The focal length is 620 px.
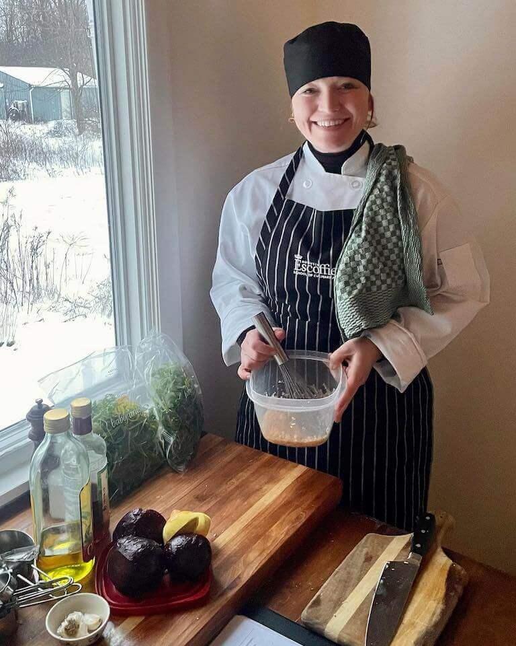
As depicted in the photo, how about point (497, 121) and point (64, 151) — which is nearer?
point (64, 151)

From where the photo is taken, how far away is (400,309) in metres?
1.12

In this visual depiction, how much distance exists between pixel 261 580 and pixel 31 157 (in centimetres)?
76

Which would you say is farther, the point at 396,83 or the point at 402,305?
the point at 396,83

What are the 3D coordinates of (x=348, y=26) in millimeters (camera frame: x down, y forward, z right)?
(-510, 1066, 156)

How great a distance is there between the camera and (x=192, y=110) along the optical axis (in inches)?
49.5

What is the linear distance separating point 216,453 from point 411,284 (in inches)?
18.3

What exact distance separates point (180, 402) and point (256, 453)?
18 centimetres

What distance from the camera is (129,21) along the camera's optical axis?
3.60ft

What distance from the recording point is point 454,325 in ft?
3.54

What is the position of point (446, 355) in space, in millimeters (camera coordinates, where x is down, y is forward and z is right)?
(80, 1528, 465)

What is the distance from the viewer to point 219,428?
5.02ft

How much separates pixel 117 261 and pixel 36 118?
32 centimetres

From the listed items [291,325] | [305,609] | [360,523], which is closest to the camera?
[305,609]

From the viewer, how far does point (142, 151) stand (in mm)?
1165

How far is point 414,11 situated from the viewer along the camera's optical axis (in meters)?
1.39

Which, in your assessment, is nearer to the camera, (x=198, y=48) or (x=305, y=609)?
(x=305, y=609)

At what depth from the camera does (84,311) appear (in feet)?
3.97

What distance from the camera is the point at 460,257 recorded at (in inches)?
42.7

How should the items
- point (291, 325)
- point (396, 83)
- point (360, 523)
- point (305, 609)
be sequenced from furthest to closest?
point (396, 83) > point (291, 325) > point (360, 523) > point (305, 609)

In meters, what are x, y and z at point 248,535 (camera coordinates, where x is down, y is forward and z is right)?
(0.32, 0.92, -0.01)

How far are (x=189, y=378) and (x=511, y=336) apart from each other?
2.55 ft

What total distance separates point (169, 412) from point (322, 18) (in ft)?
3.49
